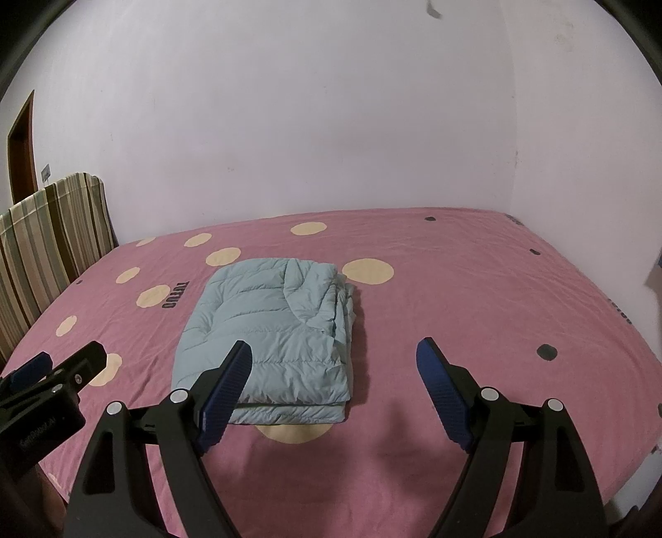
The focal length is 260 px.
From the camera's point of view, is the pink sheet at <476, 290> or point <479, 91> farther away?

point <479, 91>

How far away from the viewer does point <352, 433> sit (millimeters)? No need to be exact. Don't use digits.

two hundred thirty-three millimetres

For this image, determine the depth of point <154, 185>. Use millimeters. No need to be exact. Don't use digits.

eight hundred fourteen millimetres

Compare the depth of point <308, 262> and point <322, 85>; which is closer to the camera?

point <308, 262>

How far off is point <446, 303> from whoever took this picture (millimeters)? No need to be exact. Don't use digits.

four hundred two millimetres

Work out how far point <476, 118> is from the camera's viewpoint. Use millimeters. No need to be exact. Don't use digits.

seven hundred eighteen millimetres

Can you estimate how far point <308, 262> is from the pink sheet at <476, 290> (millimeters)? No need to be exact. Don't use digits.

three hundred fourteen millimetres

In three-dimensional space, how far apart are point <446, 303> and point <154, 185> (millimeters)? No need to be exact. Don't use digits.

one thousand one hundred fifteen millimetres

